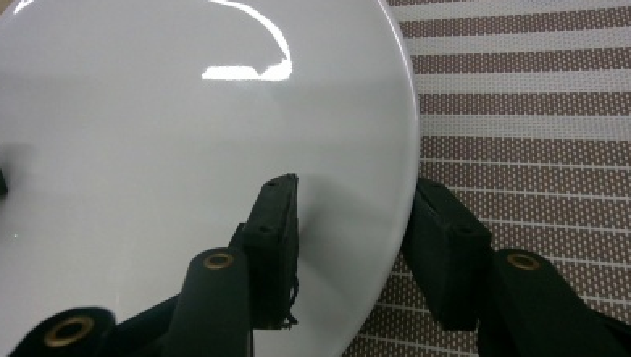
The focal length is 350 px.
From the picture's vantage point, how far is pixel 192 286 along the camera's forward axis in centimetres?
6.2

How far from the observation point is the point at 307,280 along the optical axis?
0.303ft

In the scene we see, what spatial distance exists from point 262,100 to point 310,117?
0.024m

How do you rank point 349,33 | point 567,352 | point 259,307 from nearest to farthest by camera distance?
1. point 567,352
2. point 259,307
3. point 349,33

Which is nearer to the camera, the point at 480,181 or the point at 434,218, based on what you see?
the point at 434,218

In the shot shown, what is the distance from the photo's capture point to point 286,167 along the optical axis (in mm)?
111

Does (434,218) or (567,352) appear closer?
(567,352)

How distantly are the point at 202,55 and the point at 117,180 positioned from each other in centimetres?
5.9

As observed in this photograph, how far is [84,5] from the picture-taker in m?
0.156

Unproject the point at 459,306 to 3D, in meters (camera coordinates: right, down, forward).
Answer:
(0.030, 0.027, 0.073)

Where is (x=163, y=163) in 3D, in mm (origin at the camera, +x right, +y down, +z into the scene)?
(-57, -5, 133)

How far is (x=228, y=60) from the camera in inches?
5.35

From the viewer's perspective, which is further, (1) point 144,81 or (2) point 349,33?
(1) point 144,81

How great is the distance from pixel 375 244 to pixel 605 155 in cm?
11.3

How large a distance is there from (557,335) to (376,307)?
0.096 metres

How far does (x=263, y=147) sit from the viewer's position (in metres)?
0.119

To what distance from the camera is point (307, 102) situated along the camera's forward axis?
4.44 inches

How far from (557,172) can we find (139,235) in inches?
6.40

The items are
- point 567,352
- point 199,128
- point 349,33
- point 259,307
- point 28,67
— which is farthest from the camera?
point 28,67

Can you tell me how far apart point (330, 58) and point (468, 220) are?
0.064 metres

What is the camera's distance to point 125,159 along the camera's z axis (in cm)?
13.9

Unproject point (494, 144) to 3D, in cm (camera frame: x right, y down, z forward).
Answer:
(7.7, -1.5, 15.0)

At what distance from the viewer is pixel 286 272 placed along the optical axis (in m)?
0.075
